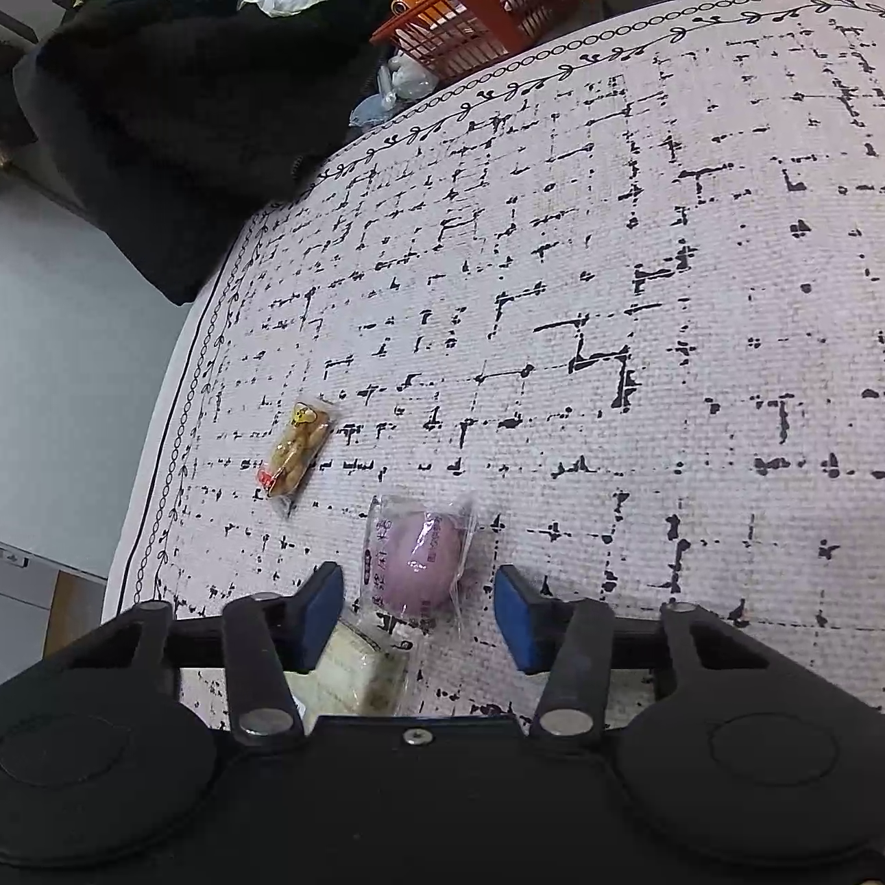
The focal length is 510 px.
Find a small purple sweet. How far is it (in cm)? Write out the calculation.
Location: (423, 543)
Edges: (419, 617), (424, 513)
Apparent size = √((424 - 419)² + (617 - 513)²) = 104 px
True size ≈ 3.3 cm
Distance = focal length × true size / apparent size = 510 × 3.3 / 104 = 16.2 cm
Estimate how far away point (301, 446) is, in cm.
23.9
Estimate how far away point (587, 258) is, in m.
0.18
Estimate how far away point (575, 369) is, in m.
0.16
